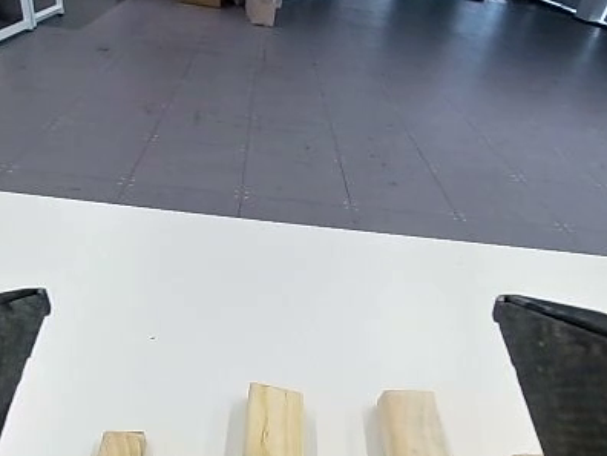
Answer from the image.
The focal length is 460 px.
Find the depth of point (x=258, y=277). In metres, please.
Approximately 0.401 metres.

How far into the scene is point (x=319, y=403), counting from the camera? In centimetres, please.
About 30.1 centimetres.

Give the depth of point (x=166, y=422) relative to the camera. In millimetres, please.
Roughly 271 millimetres.

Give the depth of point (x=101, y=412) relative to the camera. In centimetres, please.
Approximately 26.9 centimetres.

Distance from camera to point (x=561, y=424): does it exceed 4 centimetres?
Yes

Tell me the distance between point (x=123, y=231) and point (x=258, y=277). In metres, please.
0.136 metres or so.

